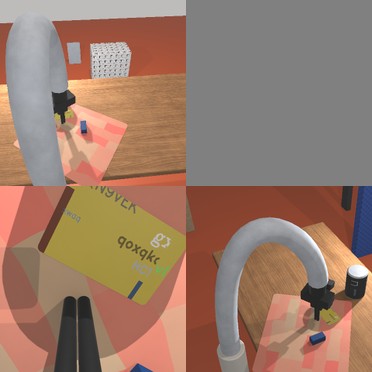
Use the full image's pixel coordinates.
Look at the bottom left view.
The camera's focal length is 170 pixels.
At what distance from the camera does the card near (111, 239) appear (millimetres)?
108
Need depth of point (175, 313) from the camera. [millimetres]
130
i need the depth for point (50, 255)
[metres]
0.108
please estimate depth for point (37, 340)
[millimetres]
128
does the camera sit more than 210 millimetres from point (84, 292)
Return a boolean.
false
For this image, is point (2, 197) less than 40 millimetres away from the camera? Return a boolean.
false
